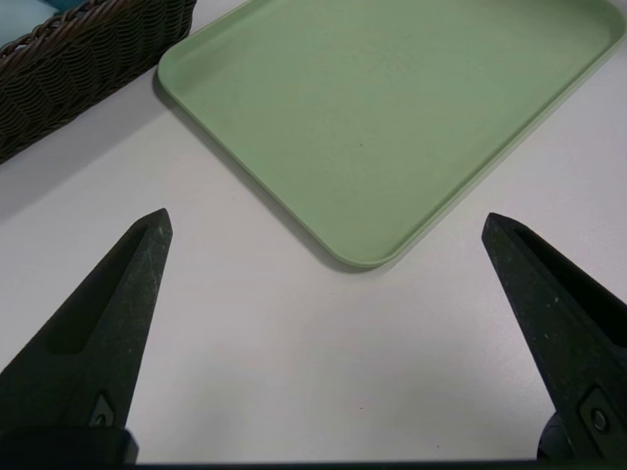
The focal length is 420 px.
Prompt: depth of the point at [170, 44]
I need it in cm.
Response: About 37.2 centimetres

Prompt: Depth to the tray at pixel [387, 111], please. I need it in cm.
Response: About 36.8 centimetres

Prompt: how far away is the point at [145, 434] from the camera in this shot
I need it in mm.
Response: About 256 millimetres

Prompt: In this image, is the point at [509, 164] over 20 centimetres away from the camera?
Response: Yes

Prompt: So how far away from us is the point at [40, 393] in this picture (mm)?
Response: About 65 millimetres

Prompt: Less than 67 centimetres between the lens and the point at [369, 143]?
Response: Yes

